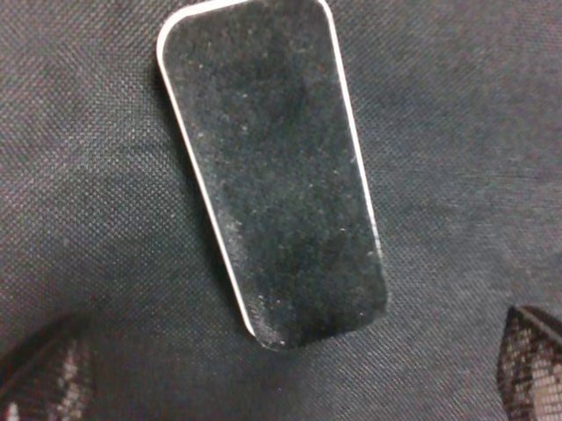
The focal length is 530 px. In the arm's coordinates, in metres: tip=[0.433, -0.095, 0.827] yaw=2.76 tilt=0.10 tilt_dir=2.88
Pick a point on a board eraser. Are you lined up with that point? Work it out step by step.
Board eraser: at (252, 67)
Going straight down, the gripper lands at: (271, 229)
Error right in the picture: about -0.005 m
Error up in the picture: about 0.054 m
Picture right, in the arm's axes = (cos(yaw), sin(yaw)) = (cos(2.76), sin(2.76)) = (-0.928, 0.372)
Picture up, in the arm's axes = (-sin(yaw), cos(yaw)) = (-0.372, -0.928)
Move = error right * picture right + error up * picture up = -0.005 * (-0.928, 0.372) + 0.054 * (-0.372, -0.928) = (-0.015, -0.052) m
Target = tip + move = (0.433, -0.095) + (-0.015, -0.052) = (0.418, -0.147) m
Length of the move = sqrt((-0.015)^2 + (-0.052)^2) = 0.054 m
Lined up (within 0.02 m)? 0.054 >= 0.02, so no
